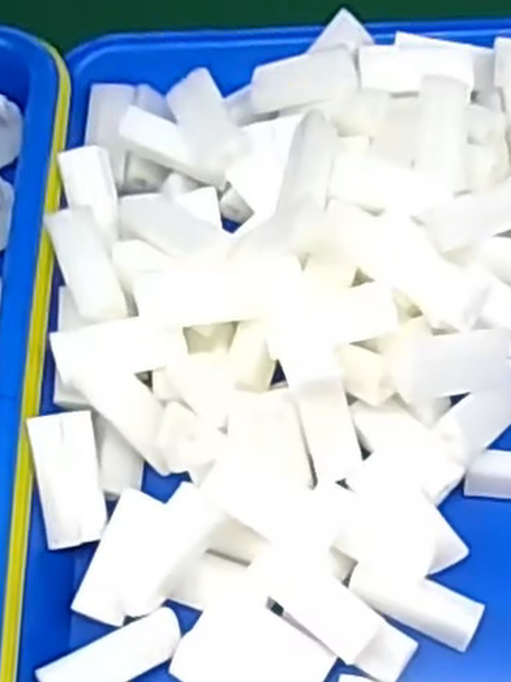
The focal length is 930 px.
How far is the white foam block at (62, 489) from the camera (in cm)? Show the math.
Endpoints: (57, 412), (80, 546)
True span ≈ 4.7 cm
Span in the image = √((80 − 57)² + (546 − 412)²) = 136 px
Depth = focal length × true span / span in the image = 930 × 4.7 / 136 = 32.1 cm
